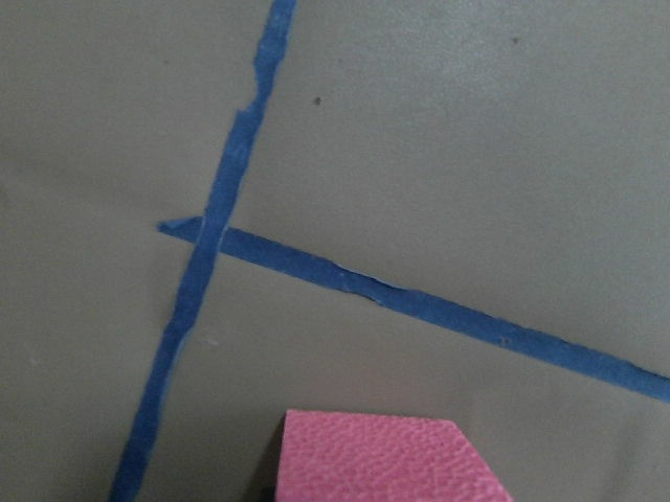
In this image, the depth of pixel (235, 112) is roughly 17.4 centimeters.
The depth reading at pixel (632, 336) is 18.0 centimeters.
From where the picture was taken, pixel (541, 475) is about 18.1 centimeters away.
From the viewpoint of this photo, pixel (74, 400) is 17.7 centimeters away.
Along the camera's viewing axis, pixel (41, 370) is 17.7 centimeters out.
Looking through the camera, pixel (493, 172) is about 17.7 centimeters away.
